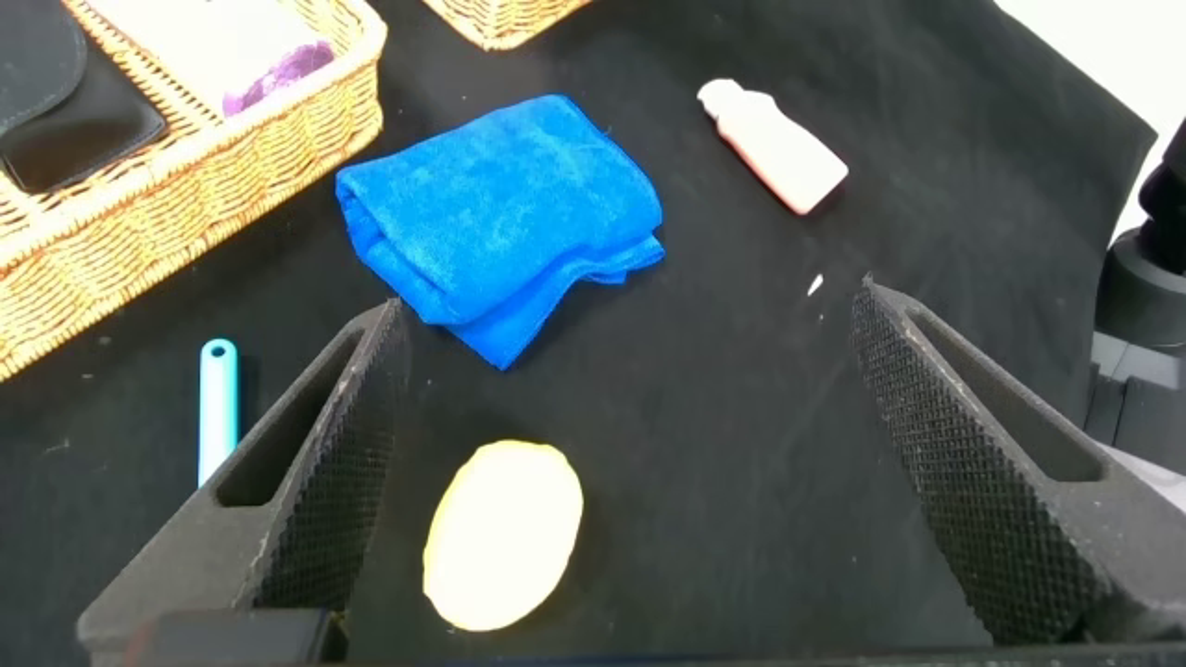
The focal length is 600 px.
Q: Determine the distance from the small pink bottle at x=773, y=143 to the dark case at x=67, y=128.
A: I'd say 0.396 metres.
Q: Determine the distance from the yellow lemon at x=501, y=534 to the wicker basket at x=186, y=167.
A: 0.207 metres or so.
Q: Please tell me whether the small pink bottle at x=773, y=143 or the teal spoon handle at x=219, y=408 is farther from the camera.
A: The small pink bottle sits farther back.
